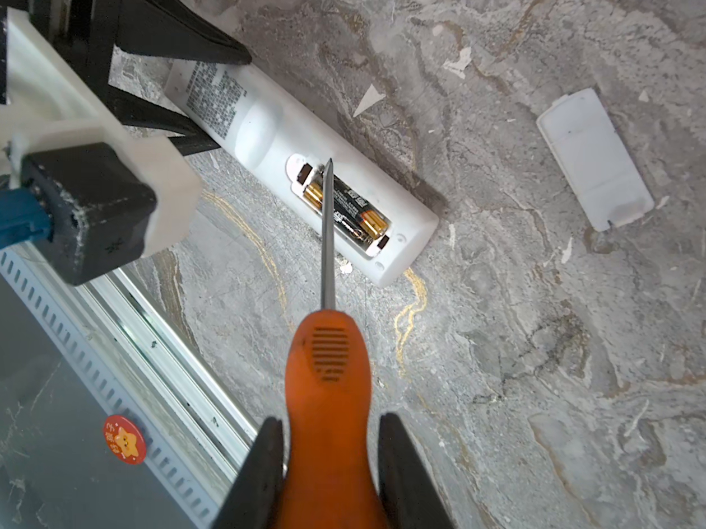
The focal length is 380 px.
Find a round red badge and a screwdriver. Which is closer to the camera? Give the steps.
Round red badge: pixel (124, 440), depth ≈ 34.0 cm
Screwdriver: pixel (329, 524), depth ≈ 6.5 cm
Comparison: 6.5 < 34.0
Closer to the camera: screwdriver
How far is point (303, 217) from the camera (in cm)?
21.9
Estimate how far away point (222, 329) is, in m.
0.28
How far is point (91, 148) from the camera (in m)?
0.12
